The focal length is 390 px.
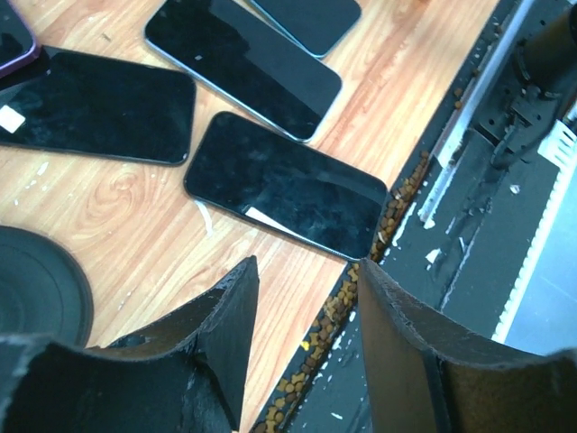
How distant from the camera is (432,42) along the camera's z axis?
14.02 inches

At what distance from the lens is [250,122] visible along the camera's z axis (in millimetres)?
294

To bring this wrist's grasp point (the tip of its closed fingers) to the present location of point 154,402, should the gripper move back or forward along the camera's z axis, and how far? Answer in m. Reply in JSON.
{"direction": "back", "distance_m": 0.095}

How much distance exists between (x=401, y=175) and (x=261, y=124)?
125 millimetres

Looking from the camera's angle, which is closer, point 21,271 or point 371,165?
point 21,271

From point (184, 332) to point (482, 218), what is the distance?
31.7cm

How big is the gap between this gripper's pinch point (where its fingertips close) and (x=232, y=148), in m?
0.162

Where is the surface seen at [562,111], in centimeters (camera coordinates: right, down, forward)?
(28.1, -10.8, 38.0)

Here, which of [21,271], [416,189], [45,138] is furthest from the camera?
[416,189]

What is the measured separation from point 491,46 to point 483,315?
26.1 cm

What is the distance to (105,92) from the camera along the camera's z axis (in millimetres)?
274

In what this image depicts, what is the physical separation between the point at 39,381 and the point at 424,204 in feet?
1.057

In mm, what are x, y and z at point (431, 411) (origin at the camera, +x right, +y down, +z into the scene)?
(24, 32, 62)

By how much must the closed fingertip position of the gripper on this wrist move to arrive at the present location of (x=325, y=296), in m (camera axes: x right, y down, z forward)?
(0.021, 0.041, 0.142)

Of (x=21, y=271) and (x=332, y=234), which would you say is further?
(x=332, y=234)

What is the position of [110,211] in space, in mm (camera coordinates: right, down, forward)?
(-119, -3, 268)

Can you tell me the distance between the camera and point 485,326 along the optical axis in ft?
1.023

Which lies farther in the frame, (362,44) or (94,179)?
(362,44)

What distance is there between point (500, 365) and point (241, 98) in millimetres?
281

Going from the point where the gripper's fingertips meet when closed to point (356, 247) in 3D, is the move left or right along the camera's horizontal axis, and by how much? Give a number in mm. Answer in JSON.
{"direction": "right", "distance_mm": 44}

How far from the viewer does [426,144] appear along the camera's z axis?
1.105ft

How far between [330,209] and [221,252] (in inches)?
3.40

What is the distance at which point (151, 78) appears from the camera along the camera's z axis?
0.283m

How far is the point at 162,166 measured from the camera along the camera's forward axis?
0.281 metres

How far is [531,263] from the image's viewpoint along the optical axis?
1.096 feet

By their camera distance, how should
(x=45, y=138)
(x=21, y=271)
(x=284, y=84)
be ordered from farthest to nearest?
(x=284, y=84), (x=45, y=138), (x=21, y=271)

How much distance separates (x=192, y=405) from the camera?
2.56 inches
